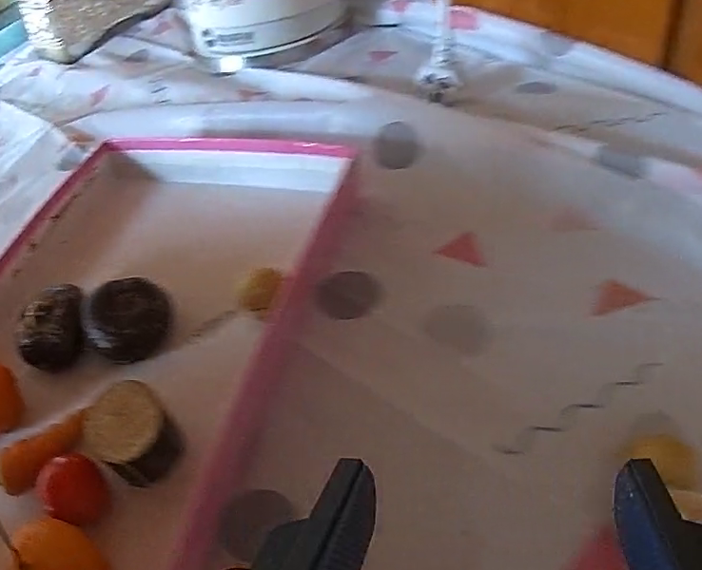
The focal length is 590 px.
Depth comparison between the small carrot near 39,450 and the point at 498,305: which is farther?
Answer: the point at 498,305
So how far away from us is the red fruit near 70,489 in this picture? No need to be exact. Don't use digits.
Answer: two hundred millimetres
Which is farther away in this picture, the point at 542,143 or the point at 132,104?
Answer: the point at 132,104
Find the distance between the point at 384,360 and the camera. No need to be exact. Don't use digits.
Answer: two hundred fifty-six millimetres
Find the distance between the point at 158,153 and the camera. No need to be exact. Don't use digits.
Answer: three hundred sixty millimetres
